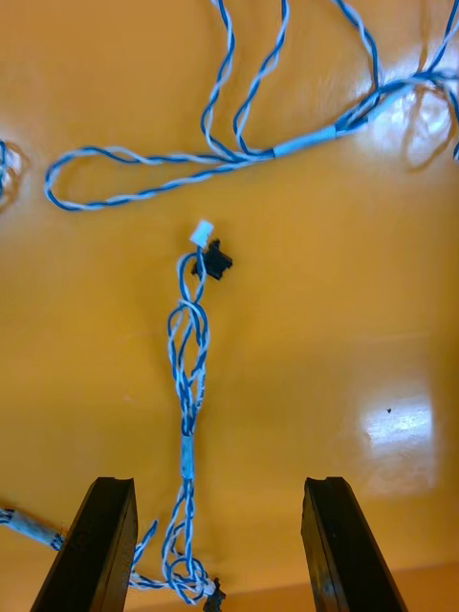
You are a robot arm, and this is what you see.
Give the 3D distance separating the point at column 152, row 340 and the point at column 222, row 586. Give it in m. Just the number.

0.137

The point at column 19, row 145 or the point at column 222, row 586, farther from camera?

point at column 222, row 586

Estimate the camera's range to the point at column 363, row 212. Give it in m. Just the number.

0.130

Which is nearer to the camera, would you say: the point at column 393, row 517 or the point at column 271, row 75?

point at column 271, row 75

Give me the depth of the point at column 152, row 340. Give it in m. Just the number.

0.141

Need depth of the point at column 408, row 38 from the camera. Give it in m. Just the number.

0.113

